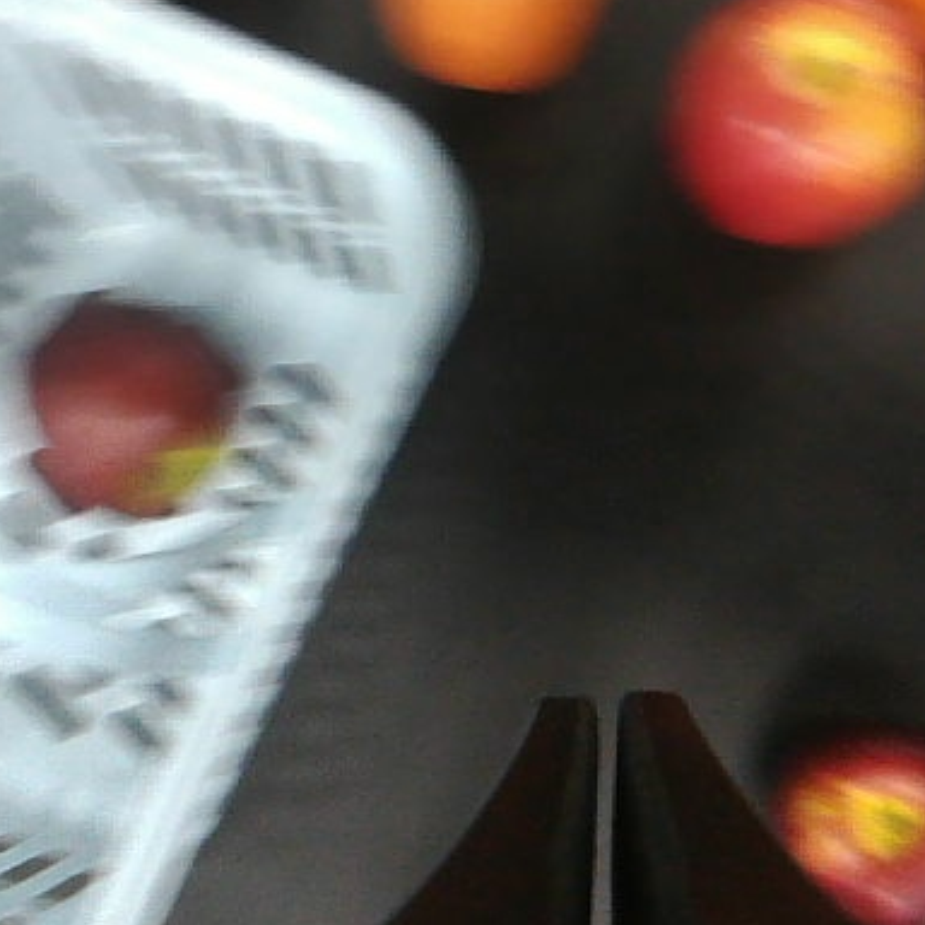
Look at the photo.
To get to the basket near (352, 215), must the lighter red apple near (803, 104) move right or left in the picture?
left

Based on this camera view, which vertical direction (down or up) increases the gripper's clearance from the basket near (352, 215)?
down

